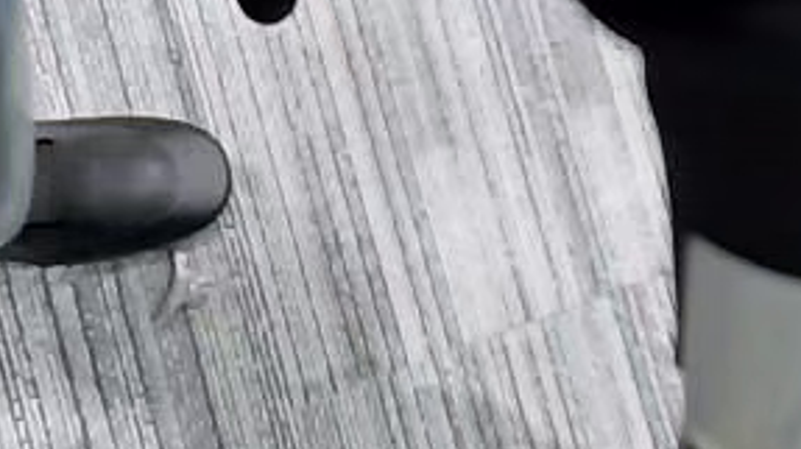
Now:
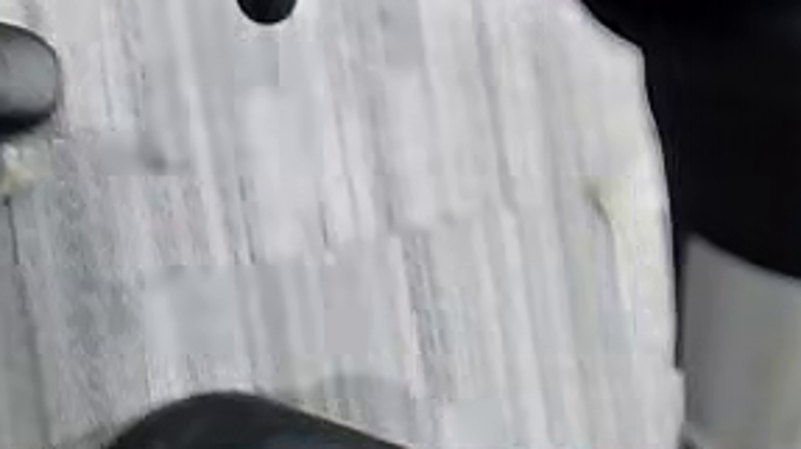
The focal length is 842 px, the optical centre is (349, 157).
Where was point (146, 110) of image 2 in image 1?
[316, 187]
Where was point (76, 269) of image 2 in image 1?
[263, 373]
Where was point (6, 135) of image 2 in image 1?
[176, 237]
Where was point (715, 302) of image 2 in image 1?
on the gripper
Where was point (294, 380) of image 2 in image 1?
out of view
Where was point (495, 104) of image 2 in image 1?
hidden
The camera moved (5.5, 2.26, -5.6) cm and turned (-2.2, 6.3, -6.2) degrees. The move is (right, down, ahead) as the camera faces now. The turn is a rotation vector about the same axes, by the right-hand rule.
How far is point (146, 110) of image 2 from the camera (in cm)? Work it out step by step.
Match in image 1: (316, 187)
Lens distortion: small
Corrected for the turn = (316, 187) rotated by (2.2, -6.3, 6.2) degrees = (221, 146)
Parallax in x = 221 − 146 = 75 px
Pixels from centre = 221 − 349 = -128 px
Depth = (focal length × move right − pixels from centre × move ahead) ÷ parallax = (842 × 5.5 − (-128) × (-5.6)) ÷ 75 = (4631 − 716.8) ÷ 75 = 3914.2 ÷ 75 = 52.2 cm
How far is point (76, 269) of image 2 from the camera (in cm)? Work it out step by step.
Match in image 1: (263, 373)
Lens distortion: small
Corrected for the turn = (263, 373) rotated by (2.2, -6.3, 6.2) degrees = (148, 327)
Parallax in x = 148 − 76 = 72 px
Pixels from centre = 148 − 349 = -201 px
Depth = (focal length × move right − pixels from centre × move ahead) ÷ parallax = (842 × 5.5 − (-201) × (-5.6)) ÷ 72 = (4631 − 1125.6) ÷ 72 = 3505.4 ÷ 72 = 48.7 cm
